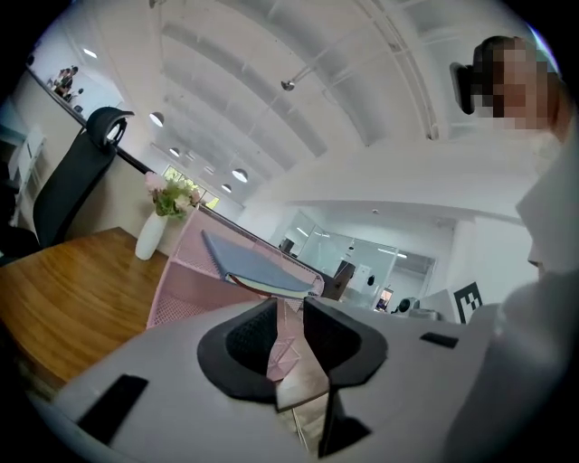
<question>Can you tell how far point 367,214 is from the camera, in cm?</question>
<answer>From where the picture was taken, point 367,214 is about 304.1 centimeters away.</answer>
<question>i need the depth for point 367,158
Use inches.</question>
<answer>Point 367,158 appears at a camera distance of 80.9 inches.</answer>
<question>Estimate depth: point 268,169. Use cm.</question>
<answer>The range from the camera to point 268,169 is 440.7 centimeters.</answer>
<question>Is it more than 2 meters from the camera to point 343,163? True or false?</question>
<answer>True</answer>
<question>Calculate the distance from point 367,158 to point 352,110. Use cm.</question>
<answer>The direct distance between point 367,158 and point 352,110 works out to 88.4 centimeters.</answer>
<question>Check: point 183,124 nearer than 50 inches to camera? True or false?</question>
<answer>False</answer>
